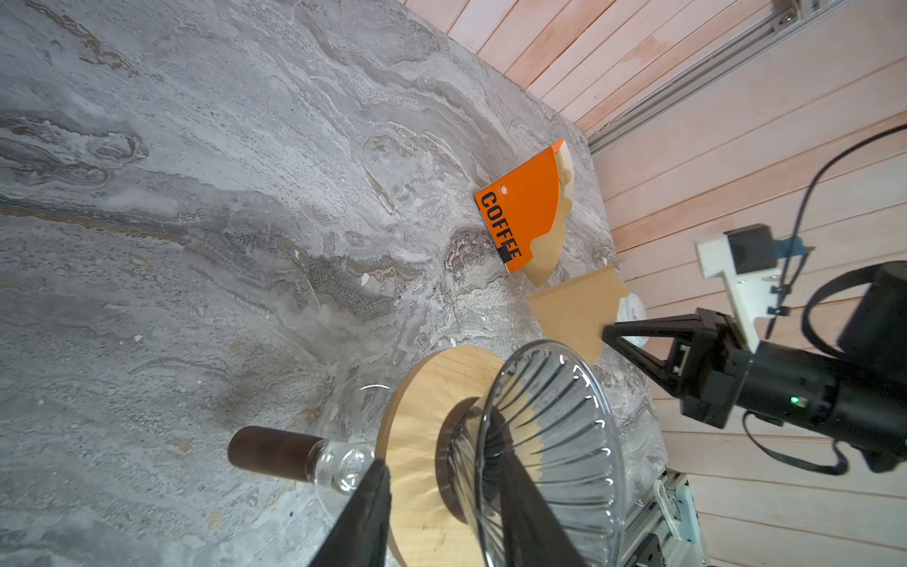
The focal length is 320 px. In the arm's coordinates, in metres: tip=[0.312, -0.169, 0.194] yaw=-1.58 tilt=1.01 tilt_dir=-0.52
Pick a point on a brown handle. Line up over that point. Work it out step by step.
Brown handle: pixel (269, 451)
Where the gripper would land: (338, 456)
Gap right in the picture ~ -0.023 m
Gap up in the picture ~ 0.001 m
Picture right, in the arm's axes = (cos(yaw), sin(yaw)) = (cos(-1.58), sin(-1.58)) = (-0.009, -1.000)
Picture up, in the arm's axes = (-sin(yaw), cos(yaw)) = (1.000, -0.009)
Move = gap right * picture right + gap up * picture up = -0.023 * (-0.009, -1.000) + 0.001 * (1.000, -0.009) = (0.001, 0.023) m
New position = tip + move = (0.312, -0.169) + (0.001, 0.023) = (0.313, -0.146) m
Distance to move = sqrt(0.001**2 + 0.023**2) = 0.023 m
Lined up to begin with (within 0.02 m)? 0.023 >= 0.02, so no
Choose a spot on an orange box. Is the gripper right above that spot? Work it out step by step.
Orange box: pixel (524, 203)
Where the gripper would land: (338, 456)
Gap right in the picture ~ 0.222 m
Gap up in the picture ~ 0.250 m
Picture right, in the arm's axes = (cos(yaw), sin(yaw)) = (cos(-1.58), sin(-1.58)) = (-0.009, -1.000)
Picture up, in the arm's axes = (-sin(yaw), cos(yaw)) = (1.000, -0.009)
Move = gap right * picture right + gap up * picture up = 0.222 * (-0.009, -1.000) + 0.250 * (1.000, -0.009) = (0.248, -0.224) m
New position = tip + move = (0.312, -0.169) + (0.248, -0.224) = (0.560, -0.393) m
Distance to move = sqrt(0.248**2 + (-0.224)**2) = 0.334 m
Lined up (within 0.02 m)? 0.334 >= 0.02, so no
